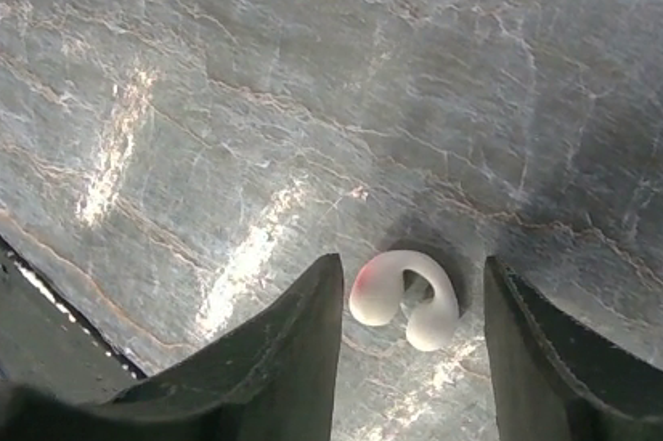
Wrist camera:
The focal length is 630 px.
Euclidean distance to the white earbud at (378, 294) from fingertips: 1.3 centimeters
